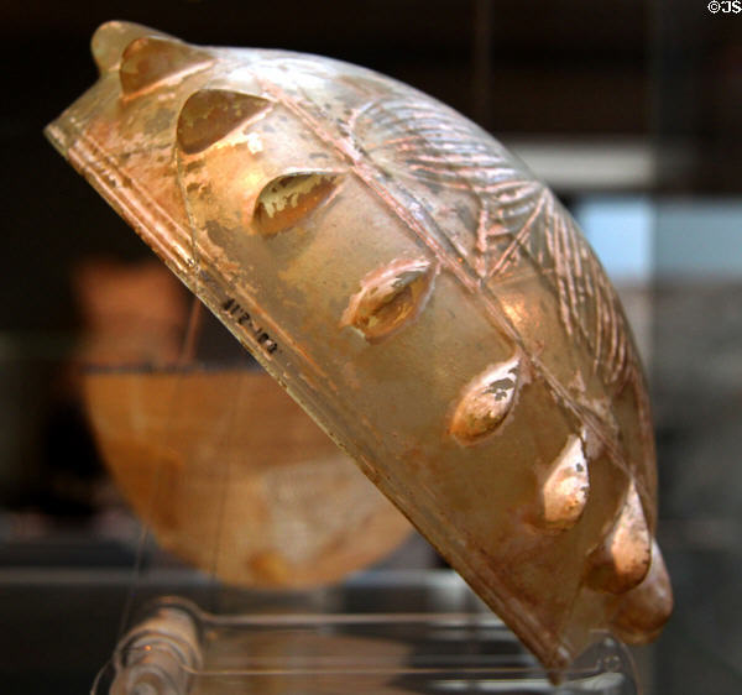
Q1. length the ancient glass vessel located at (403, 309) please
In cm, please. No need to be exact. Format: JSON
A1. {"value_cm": 18}

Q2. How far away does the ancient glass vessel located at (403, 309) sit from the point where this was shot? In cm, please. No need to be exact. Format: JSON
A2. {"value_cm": 31}

